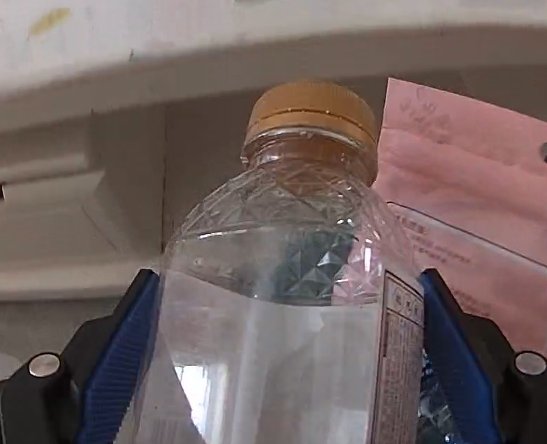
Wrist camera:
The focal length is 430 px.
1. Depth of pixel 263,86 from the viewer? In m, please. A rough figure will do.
Its depth is about 0.25 meters.
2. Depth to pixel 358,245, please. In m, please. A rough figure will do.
About 0.09 meters.
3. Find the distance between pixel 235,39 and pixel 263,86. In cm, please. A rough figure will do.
That's roughly 4 centimeters.
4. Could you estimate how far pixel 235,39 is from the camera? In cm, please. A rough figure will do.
The depth is 23 centimeters.
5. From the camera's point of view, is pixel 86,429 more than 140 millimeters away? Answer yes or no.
No
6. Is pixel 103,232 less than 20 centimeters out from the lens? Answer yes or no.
No
